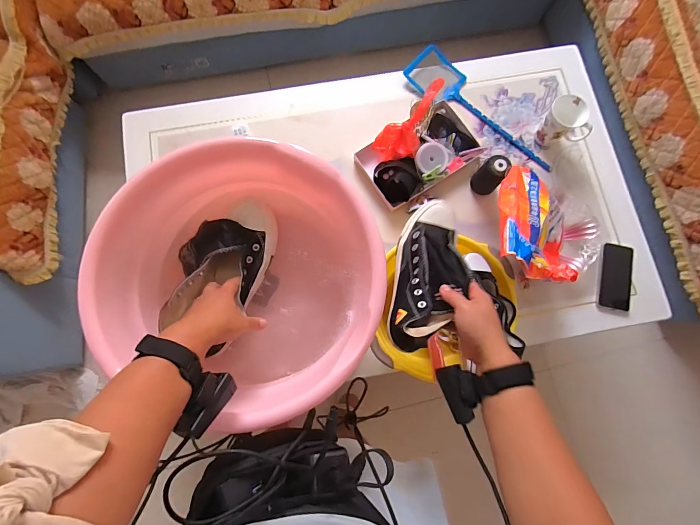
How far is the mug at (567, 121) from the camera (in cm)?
86.7
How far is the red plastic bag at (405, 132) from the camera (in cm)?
83.7
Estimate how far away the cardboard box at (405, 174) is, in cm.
88.2
